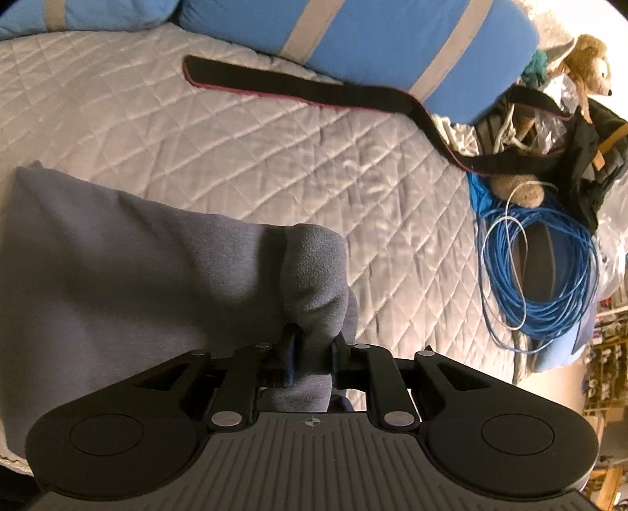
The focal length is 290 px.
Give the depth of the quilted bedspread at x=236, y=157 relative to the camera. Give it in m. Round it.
About 0.30 m

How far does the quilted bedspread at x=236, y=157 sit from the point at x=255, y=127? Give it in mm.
About 56 mm

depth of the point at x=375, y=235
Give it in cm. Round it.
About 36 cm

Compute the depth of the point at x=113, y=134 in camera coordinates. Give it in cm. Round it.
About 23 cm

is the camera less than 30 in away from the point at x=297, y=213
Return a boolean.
True

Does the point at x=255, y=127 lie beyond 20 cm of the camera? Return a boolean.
True

